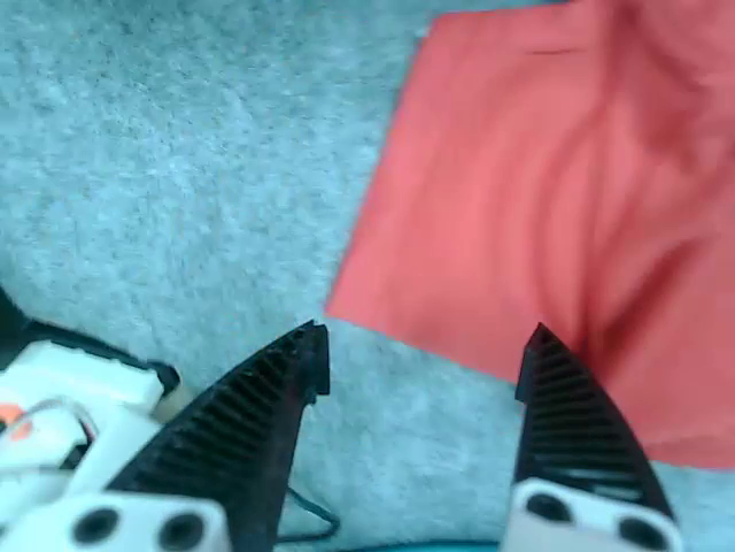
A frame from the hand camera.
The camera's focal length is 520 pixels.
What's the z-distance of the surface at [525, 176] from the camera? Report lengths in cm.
16.2 centimetres
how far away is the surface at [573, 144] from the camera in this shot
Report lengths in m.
0.155 metres
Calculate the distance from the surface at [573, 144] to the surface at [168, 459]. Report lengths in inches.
5.3 inches
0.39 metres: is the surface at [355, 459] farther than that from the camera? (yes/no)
no
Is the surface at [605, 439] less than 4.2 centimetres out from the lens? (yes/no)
no
